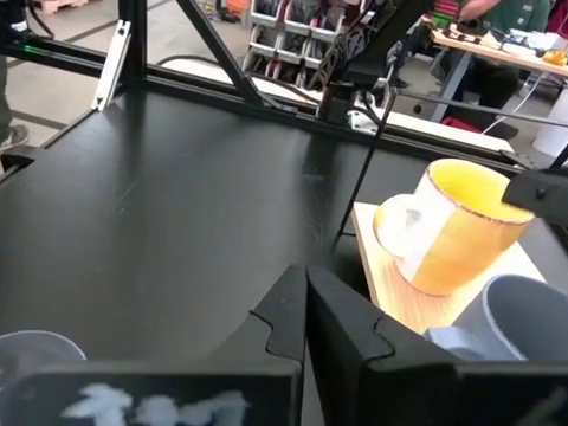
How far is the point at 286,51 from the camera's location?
7.084 ft

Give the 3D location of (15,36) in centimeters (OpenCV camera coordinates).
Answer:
(-47.3, -31.2, 64.6)

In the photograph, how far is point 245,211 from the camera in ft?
1.531

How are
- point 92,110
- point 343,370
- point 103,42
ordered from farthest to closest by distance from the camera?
point 103,42, point 92,110, point 343,370

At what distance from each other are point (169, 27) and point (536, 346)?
3.356 m

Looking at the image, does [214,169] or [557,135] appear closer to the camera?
[214,169]

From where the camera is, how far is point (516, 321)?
0.851ft

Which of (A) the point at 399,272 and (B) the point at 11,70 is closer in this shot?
(A) the point at 399,272

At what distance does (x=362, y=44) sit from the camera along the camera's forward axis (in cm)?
55.5

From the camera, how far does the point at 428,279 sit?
13.61 inches

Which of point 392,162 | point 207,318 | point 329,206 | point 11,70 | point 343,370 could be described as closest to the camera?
point 343,370

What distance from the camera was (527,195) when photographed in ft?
0.671

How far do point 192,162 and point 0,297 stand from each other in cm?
28.0

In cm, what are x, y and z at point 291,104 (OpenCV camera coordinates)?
(1.3, -20.0, 70.9)

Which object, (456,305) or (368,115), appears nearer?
(456,305)

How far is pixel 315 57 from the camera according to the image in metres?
2.163

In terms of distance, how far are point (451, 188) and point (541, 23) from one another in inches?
114.24

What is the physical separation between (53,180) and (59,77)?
245.7cm

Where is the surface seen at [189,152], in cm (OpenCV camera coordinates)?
(-13.4, -8.7, 53.9)

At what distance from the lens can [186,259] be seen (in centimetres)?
38.5

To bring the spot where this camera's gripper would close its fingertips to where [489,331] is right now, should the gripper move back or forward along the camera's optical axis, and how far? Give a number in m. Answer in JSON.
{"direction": "forward", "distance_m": 0.098}

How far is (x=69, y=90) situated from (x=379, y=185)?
93.32 inches

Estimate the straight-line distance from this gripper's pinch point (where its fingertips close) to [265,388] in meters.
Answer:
0.075

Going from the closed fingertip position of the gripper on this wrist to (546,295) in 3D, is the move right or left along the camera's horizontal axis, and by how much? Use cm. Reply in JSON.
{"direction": "right", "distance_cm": 16.1}

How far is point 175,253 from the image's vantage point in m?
0.389

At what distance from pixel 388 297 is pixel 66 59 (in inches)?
26.57

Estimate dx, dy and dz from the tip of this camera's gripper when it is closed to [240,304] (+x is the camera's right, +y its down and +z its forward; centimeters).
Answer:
(-4.6, 6.7, 24.9)
